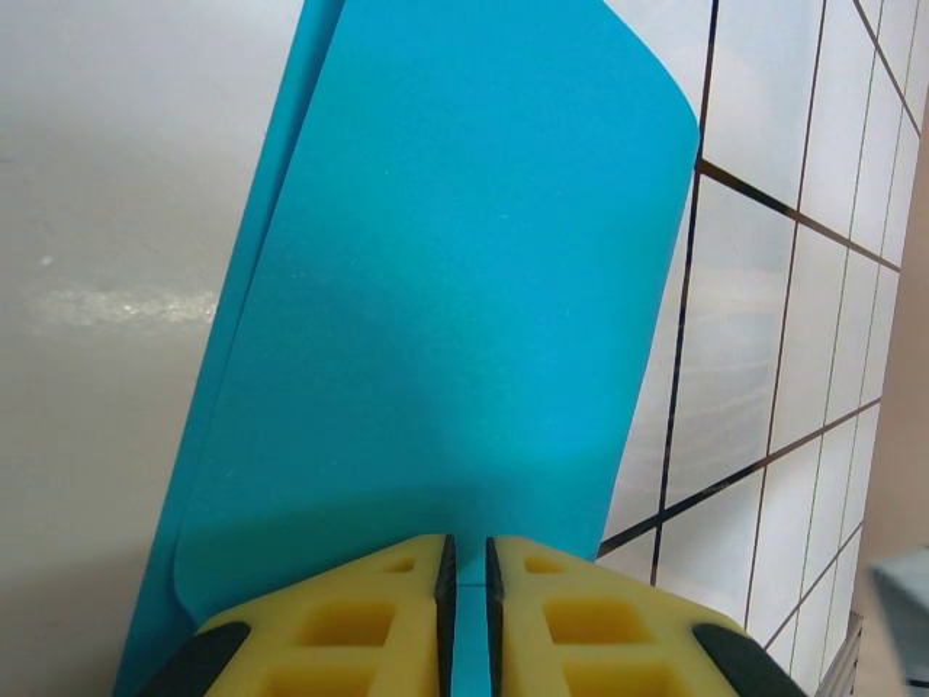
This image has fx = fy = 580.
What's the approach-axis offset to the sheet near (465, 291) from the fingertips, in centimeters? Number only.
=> 2.1
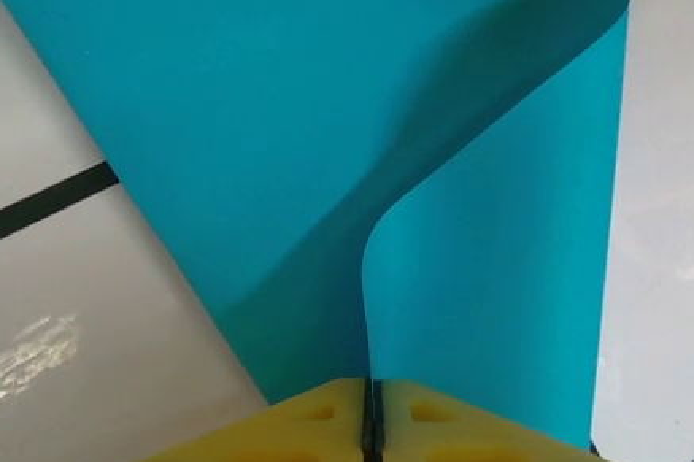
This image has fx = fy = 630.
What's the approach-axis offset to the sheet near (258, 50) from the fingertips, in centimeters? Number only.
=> 3.3
